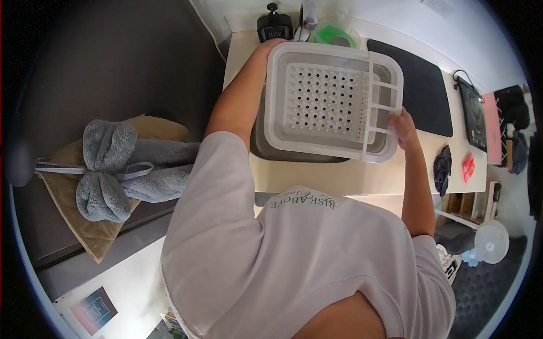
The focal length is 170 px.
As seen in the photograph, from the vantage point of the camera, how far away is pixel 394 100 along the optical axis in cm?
32.1

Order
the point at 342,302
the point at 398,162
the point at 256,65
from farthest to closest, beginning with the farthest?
the point at 398,162
the point at 256,65
the point at 342,302

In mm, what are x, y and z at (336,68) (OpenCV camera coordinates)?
(168, -300, 395)

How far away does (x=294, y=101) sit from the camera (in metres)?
0.460

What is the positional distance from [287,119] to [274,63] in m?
0.168

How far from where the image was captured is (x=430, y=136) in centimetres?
45.6

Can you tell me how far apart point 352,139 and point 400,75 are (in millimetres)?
239

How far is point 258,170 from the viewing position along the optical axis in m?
0.503

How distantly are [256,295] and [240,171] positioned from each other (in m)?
0.147

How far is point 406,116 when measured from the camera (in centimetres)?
29.7

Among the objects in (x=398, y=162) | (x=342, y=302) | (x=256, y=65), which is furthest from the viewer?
(x=398, y=162)

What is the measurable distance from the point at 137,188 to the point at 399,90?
0.534 meters

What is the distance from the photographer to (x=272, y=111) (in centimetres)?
41.2

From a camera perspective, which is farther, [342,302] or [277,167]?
[277,167]

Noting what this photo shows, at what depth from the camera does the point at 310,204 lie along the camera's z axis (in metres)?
0.221

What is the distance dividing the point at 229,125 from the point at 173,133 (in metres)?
0.106

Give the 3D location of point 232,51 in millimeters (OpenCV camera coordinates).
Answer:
(-149, -434, 475)

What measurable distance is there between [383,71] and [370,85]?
84 millimetres

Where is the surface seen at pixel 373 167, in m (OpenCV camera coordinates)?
(0.297, -0.027, 0.469)

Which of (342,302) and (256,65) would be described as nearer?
(342,302)

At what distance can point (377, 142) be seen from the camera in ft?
1.347

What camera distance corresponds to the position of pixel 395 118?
310mm
